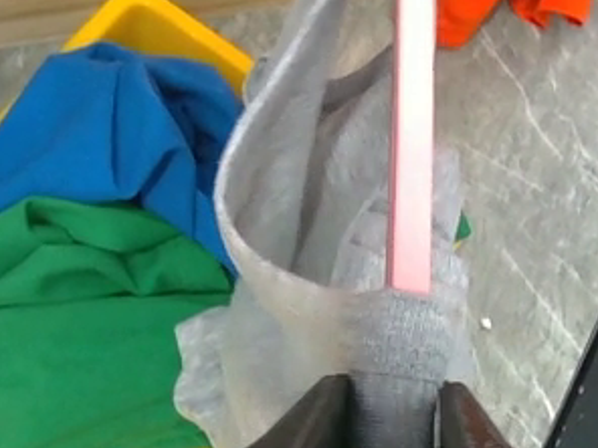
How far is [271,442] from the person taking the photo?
0.347 ft

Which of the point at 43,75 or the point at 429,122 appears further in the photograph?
the point at 43,75

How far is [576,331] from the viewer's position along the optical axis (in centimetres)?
53.5

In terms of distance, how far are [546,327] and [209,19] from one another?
1.030 feet

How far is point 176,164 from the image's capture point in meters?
0.417

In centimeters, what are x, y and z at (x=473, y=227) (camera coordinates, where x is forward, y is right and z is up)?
(54.7, 12.3, -0.2)

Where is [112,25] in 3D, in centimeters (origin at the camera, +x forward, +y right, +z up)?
(48.5, -10.4, 11.2)

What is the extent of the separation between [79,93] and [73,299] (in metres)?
0.104

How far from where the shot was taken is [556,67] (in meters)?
0.612

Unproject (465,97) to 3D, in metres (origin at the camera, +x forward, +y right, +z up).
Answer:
(0.586, 0.124, 0.093)

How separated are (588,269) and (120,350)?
333 millimetres

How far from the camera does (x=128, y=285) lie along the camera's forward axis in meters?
0.419

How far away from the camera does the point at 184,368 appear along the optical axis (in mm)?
411

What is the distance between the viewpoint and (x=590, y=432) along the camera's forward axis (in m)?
0.505

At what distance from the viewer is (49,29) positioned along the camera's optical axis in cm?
52.8

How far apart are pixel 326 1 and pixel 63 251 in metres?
0.255

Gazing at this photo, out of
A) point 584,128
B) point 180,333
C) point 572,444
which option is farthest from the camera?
point 584,128

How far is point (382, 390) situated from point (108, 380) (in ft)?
0.980

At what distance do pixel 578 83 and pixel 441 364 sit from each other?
53.2 cm

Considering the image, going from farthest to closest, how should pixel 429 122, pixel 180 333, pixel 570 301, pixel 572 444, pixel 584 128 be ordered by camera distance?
pixel 584 128, pixel 570 301, pixel 572 444, pixel 180 333, pixel 429 122

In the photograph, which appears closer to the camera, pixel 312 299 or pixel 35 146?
pixel 312 299

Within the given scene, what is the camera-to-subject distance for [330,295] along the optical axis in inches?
5.79

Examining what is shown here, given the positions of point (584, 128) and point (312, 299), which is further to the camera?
point (584, 128)
